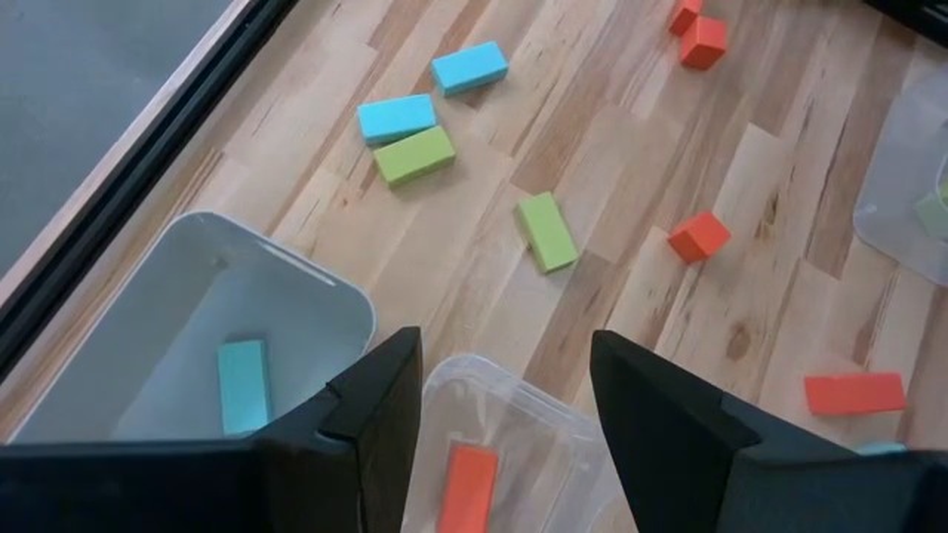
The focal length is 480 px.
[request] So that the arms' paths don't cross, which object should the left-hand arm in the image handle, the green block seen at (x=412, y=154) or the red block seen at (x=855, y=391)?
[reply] the green block
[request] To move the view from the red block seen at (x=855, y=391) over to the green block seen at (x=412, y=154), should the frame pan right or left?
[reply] left
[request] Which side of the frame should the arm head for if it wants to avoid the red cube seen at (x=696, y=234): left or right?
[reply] left
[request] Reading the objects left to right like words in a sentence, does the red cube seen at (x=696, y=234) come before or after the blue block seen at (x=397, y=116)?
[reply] after
